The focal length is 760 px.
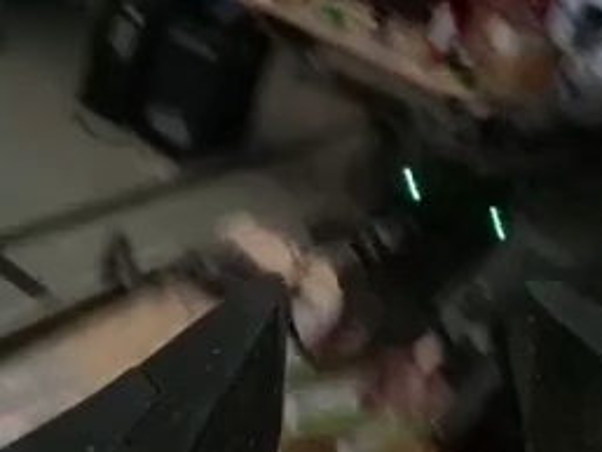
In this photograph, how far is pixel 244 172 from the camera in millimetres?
3242

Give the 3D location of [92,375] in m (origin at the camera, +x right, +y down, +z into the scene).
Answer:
(-0.172, 0.124, 0.646)

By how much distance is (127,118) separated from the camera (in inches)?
125.12

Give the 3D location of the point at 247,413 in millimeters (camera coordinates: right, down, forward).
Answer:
(-5, 19, 78)

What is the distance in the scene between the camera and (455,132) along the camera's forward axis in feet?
1.771

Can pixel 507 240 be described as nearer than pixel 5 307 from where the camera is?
Yes

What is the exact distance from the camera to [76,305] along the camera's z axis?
2.319 feet

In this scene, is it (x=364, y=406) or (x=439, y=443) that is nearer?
(x=364, y=406)

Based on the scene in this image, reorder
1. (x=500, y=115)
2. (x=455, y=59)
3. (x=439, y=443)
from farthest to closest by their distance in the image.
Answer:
1. (x=455, y=59)
2. (x=439, y=443)
3. (x=500, y=115)

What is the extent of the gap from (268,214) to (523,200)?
96.64 inches

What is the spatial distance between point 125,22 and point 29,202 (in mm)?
952

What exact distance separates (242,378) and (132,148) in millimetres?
3073

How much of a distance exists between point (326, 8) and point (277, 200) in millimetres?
800

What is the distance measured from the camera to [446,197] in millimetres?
531

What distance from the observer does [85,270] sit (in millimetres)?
2257

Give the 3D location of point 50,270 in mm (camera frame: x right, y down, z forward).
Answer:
(-707, 124, 2199)

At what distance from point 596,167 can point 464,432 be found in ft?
0.951

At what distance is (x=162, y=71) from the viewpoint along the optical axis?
3.062m

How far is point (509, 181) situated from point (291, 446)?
29.5 centimetres

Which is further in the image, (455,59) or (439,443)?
(455,59)

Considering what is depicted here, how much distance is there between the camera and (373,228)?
0.598m

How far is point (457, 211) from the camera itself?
544 mm

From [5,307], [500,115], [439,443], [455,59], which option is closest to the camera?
[500,115]
